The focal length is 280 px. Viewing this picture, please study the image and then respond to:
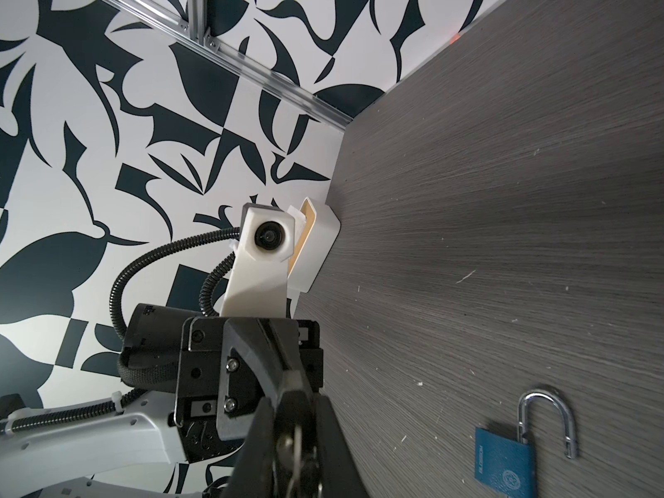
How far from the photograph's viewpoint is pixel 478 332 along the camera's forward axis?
0.918 ft

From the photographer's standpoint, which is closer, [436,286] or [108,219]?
[436,286]

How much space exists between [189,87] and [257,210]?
62.3 centimetres

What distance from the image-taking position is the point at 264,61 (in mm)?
666

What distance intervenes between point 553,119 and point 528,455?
0.263 m

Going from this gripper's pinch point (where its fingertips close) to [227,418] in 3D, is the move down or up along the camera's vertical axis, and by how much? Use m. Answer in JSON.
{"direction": "down", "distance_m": 0.037}

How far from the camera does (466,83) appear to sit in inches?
15.77

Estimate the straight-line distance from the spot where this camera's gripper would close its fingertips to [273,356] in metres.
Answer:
0.051

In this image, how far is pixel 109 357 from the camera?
547 millimetres

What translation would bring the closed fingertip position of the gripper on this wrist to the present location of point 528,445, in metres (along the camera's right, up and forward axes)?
(0.149, -0.078, 0.122)

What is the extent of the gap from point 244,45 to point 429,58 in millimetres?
409

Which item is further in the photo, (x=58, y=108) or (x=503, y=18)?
(x=58, y=108)

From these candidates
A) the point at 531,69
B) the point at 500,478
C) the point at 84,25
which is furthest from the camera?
the point at 84,25

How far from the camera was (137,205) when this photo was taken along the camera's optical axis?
1.879 ft

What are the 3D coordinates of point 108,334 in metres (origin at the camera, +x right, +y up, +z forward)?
(-0.490, -0.176, 0.547)

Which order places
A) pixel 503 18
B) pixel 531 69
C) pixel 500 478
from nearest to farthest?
pixel 500 478 < pixel 531 69 < pixel 503 18

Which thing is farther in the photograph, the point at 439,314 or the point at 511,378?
the point at 439,314

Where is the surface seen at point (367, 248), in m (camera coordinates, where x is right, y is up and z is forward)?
(0.056, -0.001, 0.483)

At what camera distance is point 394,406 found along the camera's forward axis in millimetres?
334

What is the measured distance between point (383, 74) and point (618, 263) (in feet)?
1.759

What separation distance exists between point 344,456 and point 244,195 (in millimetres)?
684

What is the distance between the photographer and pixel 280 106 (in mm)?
727

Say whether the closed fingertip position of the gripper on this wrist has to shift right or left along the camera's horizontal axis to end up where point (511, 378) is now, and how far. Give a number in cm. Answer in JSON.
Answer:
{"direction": "right", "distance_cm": 15.6}

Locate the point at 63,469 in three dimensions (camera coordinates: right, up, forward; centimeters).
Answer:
(-25.4, -19.6, 22.9)

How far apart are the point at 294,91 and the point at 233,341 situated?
28.01 inches

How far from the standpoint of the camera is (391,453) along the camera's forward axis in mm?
318

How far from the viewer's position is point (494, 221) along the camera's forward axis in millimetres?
303
